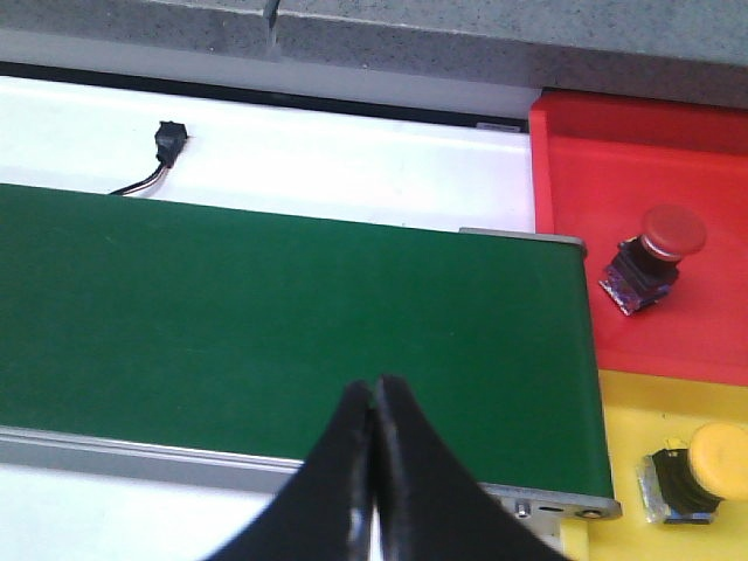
The red plastic tray at (x=611, y=157) lies ahead of the gripper tips, along the gripper axis, by 381 mm.
For the TCP to aim directly at the yellow button at (x=718, y=452), the required in-plane correction is 163 mm right and 107 mm down.
The remaining forward travel before the fingers are even with the yellow button at (x=718, y=452) is 125 mm.
The approach depth from the fingertips to the yellow tray at (x=650, y=409) is about 199 mm.
Along the tool axis, the red button at (x=676, y=233) sits beyond the tool tip by 224 mm.
With respect to the fingers, the red plastic tray at (x=611, y=157) is located on the right.
